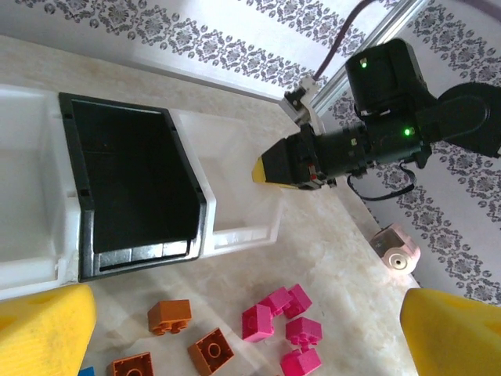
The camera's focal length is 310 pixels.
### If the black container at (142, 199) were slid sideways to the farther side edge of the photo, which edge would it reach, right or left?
right

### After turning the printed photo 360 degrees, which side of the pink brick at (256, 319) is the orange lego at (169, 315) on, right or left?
left

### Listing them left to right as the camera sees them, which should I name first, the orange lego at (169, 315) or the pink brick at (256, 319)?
the orange lego

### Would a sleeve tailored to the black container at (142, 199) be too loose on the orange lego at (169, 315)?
yes

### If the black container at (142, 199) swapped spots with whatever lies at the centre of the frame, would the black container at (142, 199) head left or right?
right

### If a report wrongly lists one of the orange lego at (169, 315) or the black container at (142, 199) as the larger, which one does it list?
the orange lego

